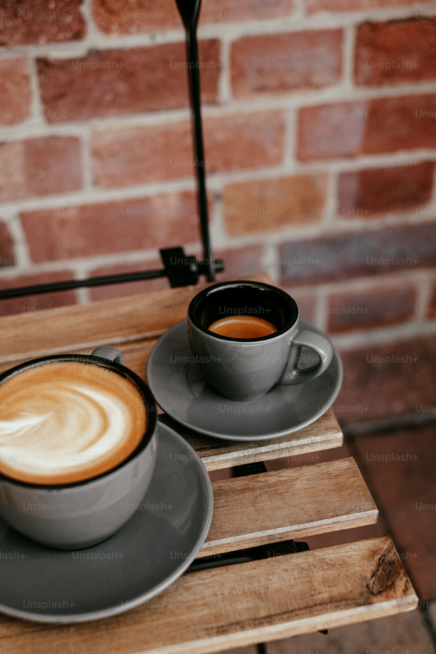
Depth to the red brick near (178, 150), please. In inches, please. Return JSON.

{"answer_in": 35.3}

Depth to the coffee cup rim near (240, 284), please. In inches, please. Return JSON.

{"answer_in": 24.1}

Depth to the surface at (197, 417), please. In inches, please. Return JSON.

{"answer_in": 22.7}

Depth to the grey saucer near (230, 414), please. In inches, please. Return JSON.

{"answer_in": 22.9}

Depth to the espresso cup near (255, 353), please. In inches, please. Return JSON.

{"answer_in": 21.9}

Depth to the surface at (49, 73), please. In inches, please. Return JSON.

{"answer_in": 32.4}

